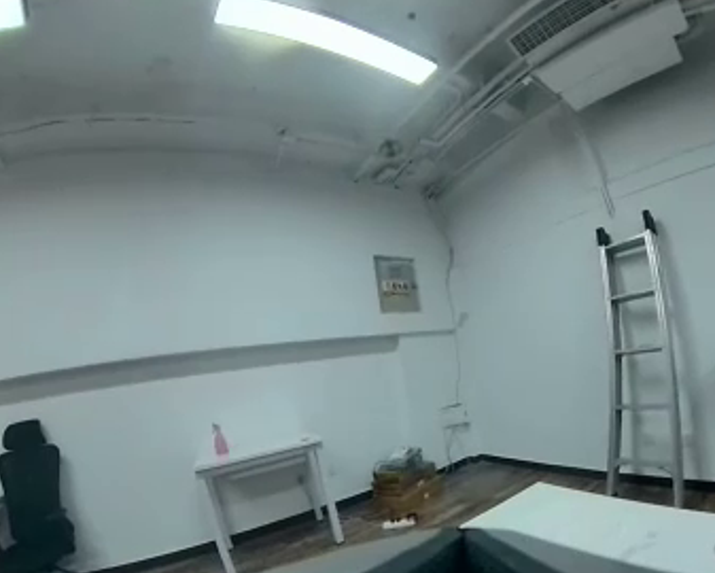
Operator: Find the depth of pixel x=707, y=363. Answer in metres.
Robot: Estimated at 1.02 m.
Operator: What depth would a depth sensor at the camera report for pixel x=380, y=283, in metres?
Robot: Around 2.65 m.
Operator: From the camera, how far is pixel x=450, y=444, in metres?
Robot: It's 2.46 m away.
Operator: Not the pixel distance, the real one: how far is pixel x=416, y=181 from pixel x=450, y=444, in metres?
Robot: My estimate is 2.42 m.
Operator: Need depth of pixel x=274, y=247 from the camera. Answer in metres.
Robot: 2.39 m, roughly.
Operator: Let me check the distance from pixel x=274, y=247 to pixel x=374, y=300. Answer in metres.
Robot: ~0.83 m
Operator: I'm wondering how far pixel x=221, y=395 is from pixel x=707, y=363. Answer in metres.
Robot: About 2.93 m.
Operator: I'm checking: pixel x=374, y=300 further than 5 m from the camera?
Robot: no
